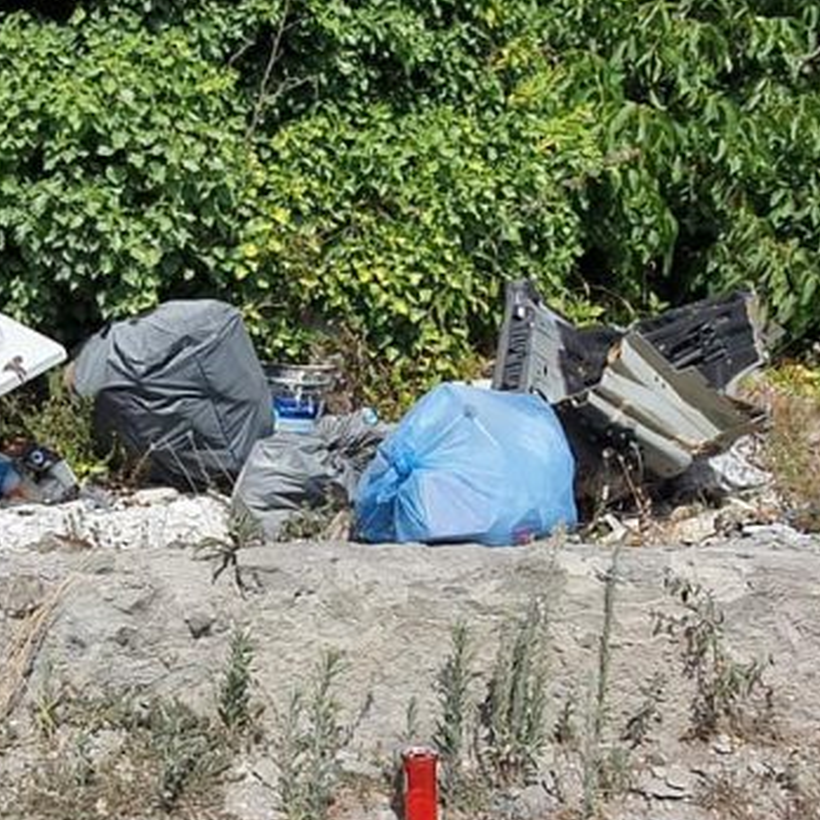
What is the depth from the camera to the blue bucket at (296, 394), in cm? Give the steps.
Edges: (265, 374), (335, 374)
Physical size across the line of sight ≈ 25.7 cm
Size in pixels = 335 - 265 = 70 px
Focal length ≈ 1290 px
Depth = focal length * physical size / size in pixels = 1290 * 25.7 / 70 = 473.6 cm
